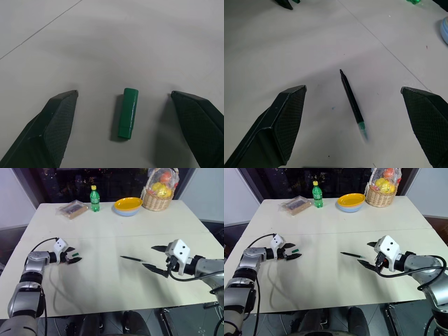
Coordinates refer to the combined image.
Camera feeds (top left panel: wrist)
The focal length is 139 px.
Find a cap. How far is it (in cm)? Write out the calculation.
Pixel: (128, 112)
Endpoints: (124, 137), (131, 88)
Span in the image = √((131 − 124)² + (137 − 88)²) = 49 px
Physical span ≈ 3.2 cm
Depth = focal length × physical span / span in the image = 139 × 3.2 / 49 = 9.1 cm
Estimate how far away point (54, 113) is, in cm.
6.3
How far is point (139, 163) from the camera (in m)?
0.080
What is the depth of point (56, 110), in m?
0.065
